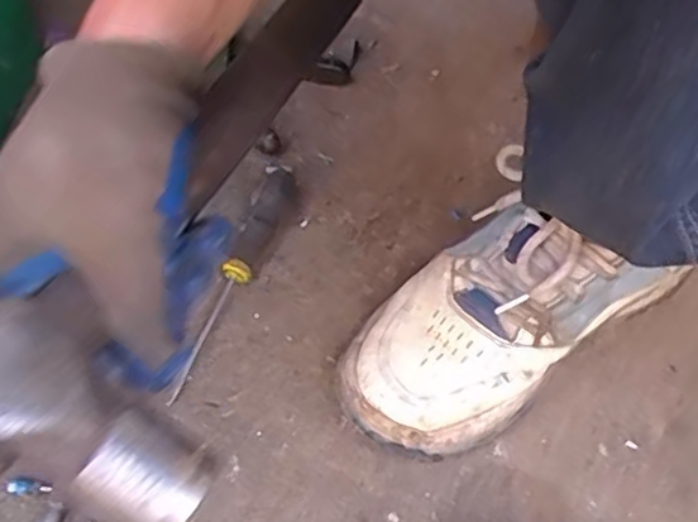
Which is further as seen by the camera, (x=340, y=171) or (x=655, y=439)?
(x=340, y=171)

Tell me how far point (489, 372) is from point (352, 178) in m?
0.23

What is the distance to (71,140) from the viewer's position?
24.9 centimetres

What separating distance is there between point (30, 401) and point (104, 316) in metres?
0.04

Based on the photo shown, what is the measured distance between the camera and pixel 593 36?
228mm

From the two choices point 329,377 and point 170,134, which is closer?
point 170,134

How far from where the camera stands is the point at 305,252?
1.756ft

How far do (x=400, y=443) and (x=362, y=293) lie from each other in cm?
13.5

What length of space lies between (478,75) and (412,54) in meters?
0.06

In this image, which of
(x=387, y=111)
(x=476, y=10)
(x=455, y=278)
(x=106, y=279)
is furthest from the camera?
(x=476, y=10)

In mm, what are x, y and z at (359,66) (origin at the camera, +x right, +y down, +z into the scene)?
(9, -170, 655)

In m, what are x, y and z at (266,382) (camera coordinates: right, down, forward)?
(-0.054, 0.079, 0.469)

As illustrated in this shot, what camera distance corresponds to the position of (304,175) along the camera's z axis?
0.57 m

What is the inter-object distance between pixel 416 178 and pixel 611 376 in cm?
21.0

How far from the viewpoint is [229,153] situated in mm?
336

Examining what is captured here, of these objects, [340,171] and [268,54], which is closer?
[268,54]

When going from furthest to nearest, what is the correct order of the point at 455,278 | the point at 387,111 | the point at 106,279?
the point at 387,111
the point at 455,278
the point at 106,279

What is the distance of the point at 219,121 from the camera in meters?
0.33

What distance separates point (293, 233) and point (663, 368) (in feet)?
0.88

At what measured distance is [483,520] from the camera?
41.6 centimetres

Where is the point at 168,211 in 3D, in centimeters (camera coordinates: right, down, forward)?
(-6.4, -1.7, 26.0)

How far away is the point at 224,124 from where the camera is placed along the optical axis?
330mm

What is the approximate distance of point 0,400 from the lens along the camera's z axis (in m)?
0.22
